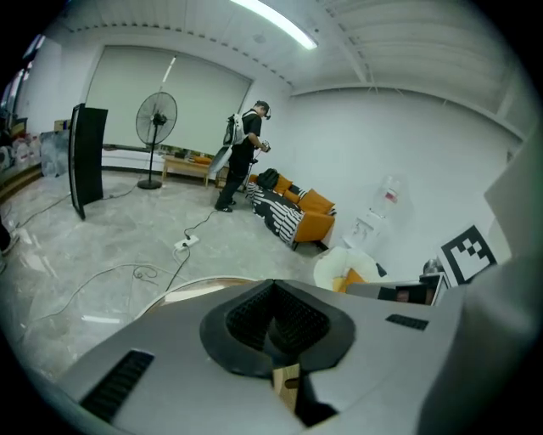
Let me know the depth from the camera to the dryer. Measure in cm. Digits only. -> no dryer visible
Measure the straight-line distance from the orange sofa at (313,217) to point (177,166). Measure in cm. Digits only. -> 228
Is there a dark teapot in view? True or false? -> false
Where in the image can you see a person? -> (246,153)
